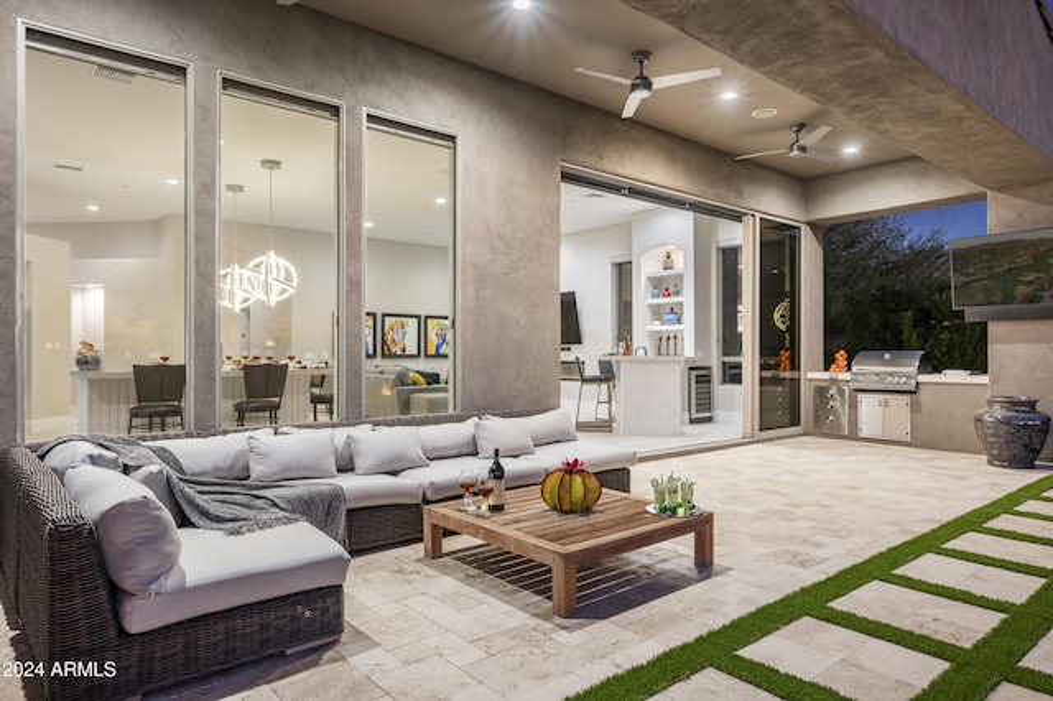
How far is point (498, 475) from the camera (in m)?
3.69
